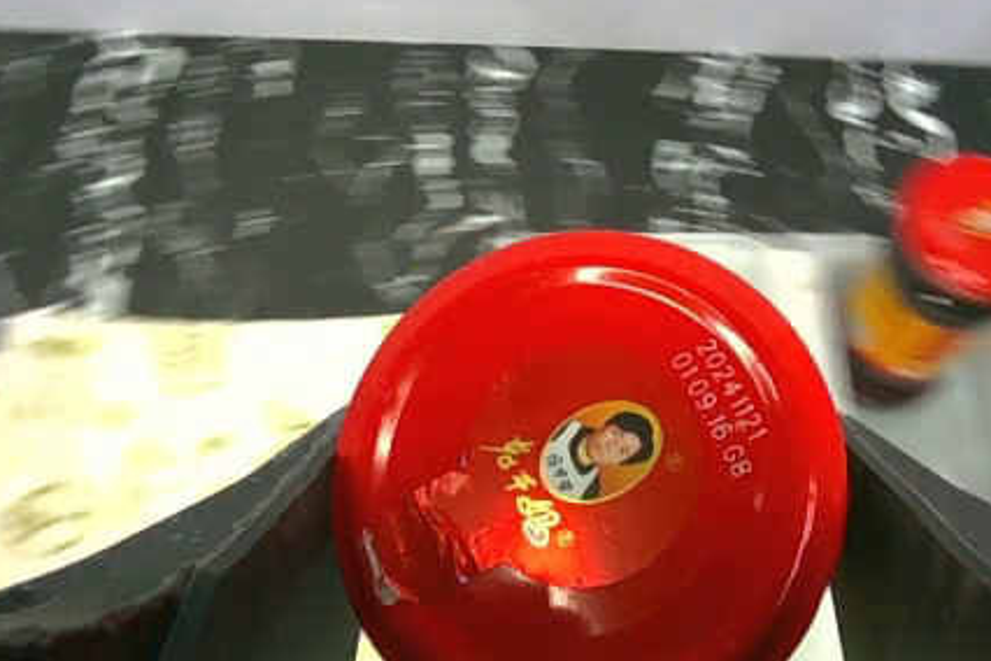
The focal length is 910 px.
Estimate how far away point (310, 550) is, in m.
0.105
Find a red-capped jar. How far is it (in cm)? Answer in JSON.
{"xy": [980, 226], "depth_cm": 35.8}
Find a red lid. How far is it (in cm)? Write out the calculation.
Position in the image: (592, 468)
Edges: (336, 495), (845, 495)
Span in pixels = 845 - 336 = 509 px
True span: about 6.3 cm
Depth = focal length * true span / span in pixels = 910 * 6.3 / 509 = 11.3 cm
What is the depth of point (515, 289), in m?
0.118
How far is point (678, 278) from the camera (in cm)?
11.5
